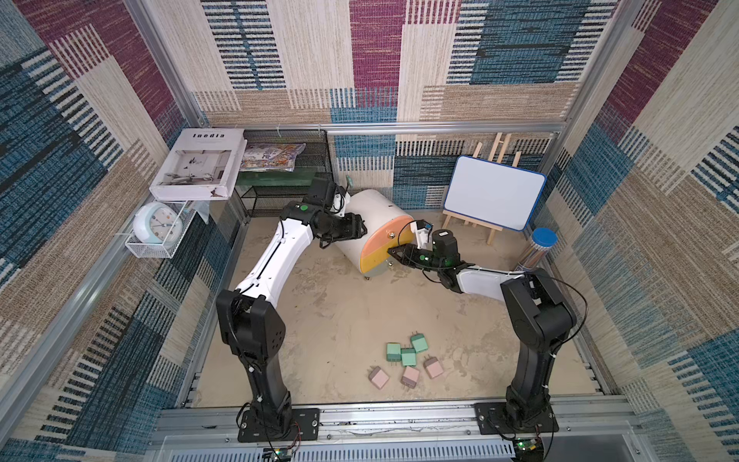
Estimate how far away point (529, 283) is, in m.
0.577
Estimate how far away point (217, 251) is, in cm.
107.4
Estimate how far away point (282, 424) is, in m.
0.662
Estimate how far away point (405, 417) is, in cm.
77.4
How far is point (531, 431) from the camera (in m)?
0.729
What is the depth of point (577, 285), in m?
0.957
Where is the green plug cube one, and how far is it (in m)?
(418, 341), 0.872 m
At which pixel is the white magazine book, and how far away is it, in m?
(203, 164), 0.764 m
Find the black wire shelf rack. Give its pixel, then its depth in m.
(261, 193), 1.169 m
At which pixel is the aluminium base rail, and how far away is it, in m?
(448, 434), 0.744 m
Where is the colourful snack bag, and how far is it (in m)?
(256, 157), 0.857 m
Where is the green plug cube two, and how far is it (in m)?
(393, 353), 0.844 m
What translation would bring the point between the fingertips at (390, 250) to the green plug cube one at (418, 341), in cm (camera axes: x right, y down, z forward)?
7.9, 27.0, -6.5
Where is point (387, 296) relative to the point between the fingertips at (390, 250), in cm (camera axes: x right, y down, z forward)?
-0.7, 15.7, 5.3
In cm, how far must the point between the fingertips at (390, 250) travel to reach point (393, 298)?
17.2
